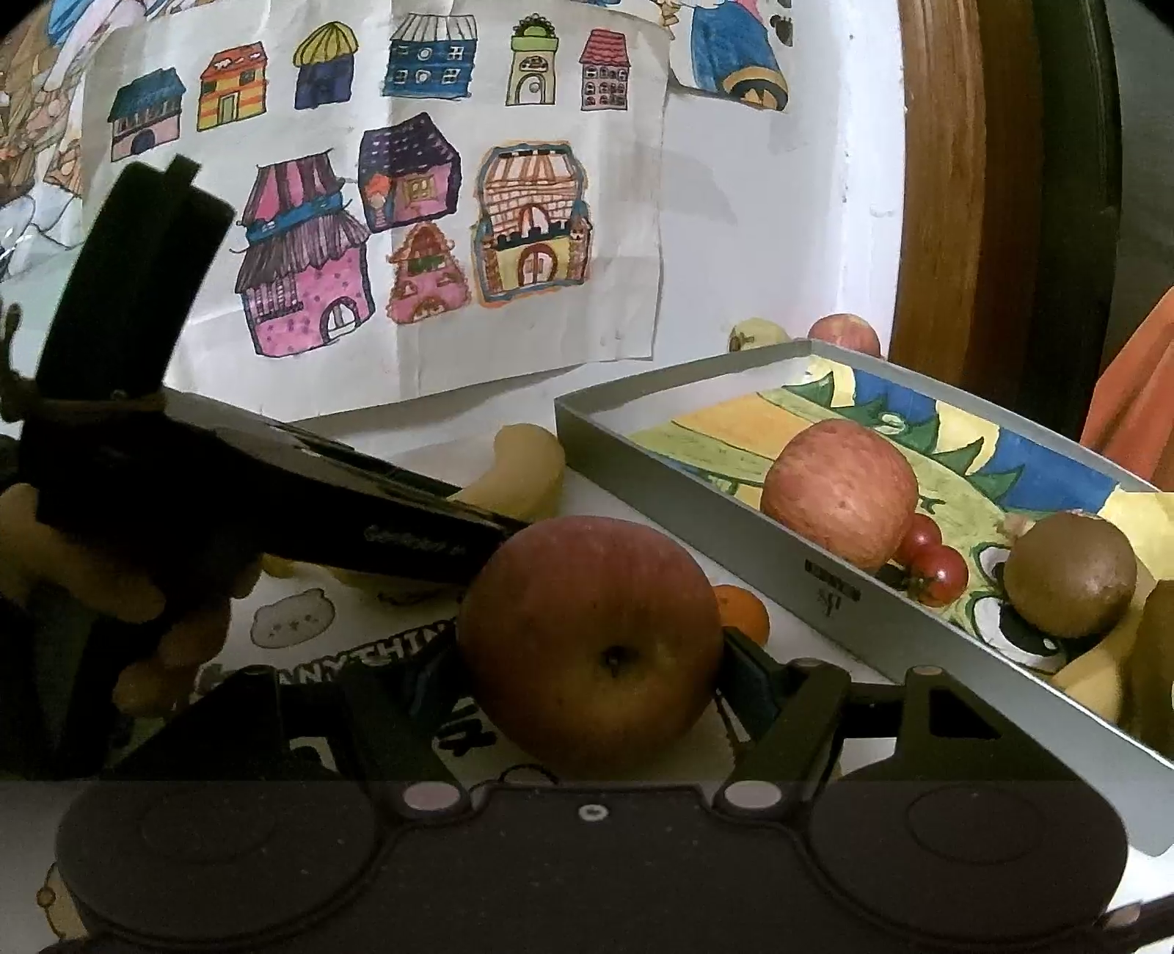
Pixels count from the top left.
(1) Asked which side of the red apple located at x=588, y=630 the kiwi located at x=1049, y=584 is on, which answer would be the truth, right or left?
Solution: right
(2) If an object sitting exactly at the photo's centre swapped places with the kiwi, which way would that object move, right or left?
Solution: right
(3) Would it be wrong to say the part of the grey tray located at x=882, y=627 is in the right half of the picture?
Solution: no
